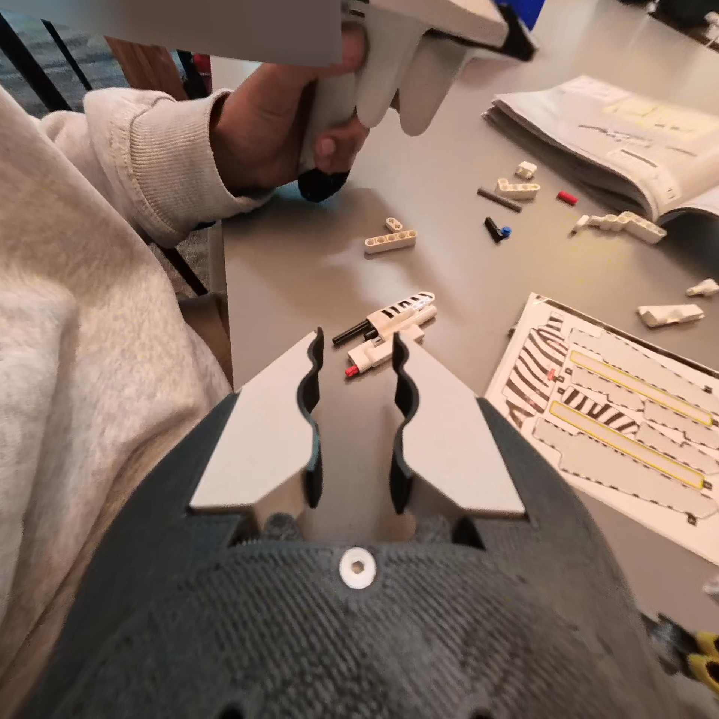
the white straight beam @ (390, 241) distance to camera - 0.220 metres
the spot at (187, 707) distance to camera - 0.037 metres
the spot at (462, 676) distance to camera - 0.039 metres
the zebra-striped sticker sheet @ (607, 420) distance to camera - 0.164 metres
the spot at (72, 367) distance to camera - 0.137 metres
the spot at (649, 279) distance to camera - 0.208 metres
